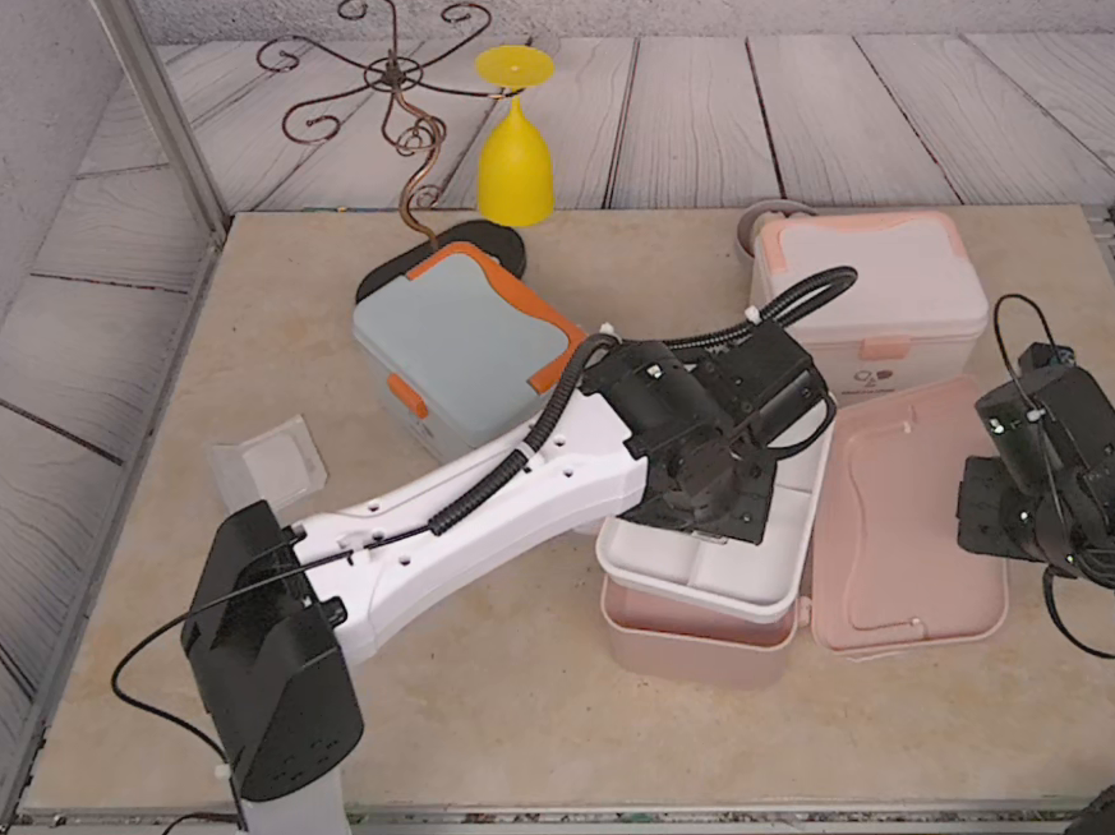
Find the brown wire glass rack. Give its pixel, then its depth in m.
(396, 75), 0.924 m
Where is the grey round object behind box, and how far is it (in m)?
(749, 213), 1.146 m
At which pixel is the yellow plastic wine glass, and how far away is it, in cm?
(517, 181), 98.3 cm
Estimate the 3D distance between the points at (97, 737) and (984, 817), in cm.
76.2
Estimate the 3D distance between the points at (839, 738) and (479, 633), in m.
0.331
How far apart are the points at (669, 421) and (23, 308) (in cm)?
66.7
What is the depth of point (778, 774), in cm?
81.5
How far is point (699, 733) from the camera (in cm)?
83.3
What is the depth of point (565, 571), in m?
0.928
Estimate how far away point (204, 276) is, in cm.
123.3
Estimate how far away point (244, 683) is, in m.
0.471
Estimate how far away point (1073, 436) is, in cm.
53.1
